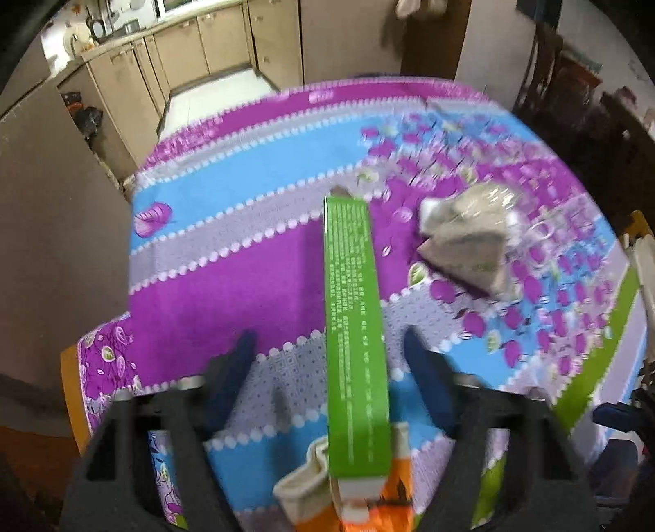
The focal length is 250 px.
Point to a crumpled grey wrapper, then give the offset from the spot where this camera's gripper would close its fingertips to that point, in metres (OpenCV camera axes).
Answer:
(462, 242), offset (0.077, -0.051, -0.001)

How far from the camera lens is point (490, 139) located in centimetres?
24.3

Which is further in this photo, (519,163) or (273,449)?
(519,163)

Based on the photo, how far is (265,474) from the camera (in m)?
0.103

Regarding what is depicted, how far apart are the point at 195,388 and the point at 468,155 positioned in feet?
0.983

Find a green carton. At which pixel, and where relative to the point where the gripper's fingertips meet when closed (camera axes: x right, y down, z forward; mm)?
[353, 327], offset (10, -11, -28)

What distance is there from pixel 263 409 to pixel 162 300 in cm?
10.3

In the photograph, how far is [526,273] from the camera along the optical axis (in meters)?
0.158

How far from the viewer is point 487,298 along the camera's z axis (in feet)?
0.493

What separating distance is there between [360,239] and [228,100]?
1.869 m

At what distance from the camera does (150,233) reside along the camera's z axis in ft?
0.573

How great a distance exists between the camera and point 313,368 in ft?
0.436

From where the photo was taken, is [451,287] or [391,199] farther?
[391,199]

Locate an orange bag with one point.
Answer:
(392, 503)

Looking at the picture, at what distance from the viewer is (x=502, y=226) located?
0.111 meters

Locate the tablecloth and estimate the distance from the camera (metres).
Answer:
(245, 286), 0.155 metres

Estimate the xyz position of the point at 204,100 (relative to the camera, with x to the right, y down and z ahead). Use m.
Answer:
(-0.974, -1.323, 1.431)

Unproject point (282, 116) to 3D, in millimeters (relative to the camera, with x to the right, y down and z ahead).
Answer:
(-54, -178, 248)

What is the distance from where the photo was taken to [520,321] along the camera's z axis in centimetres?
14.1

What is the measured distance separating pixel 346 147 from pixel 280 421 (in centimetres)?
22.6
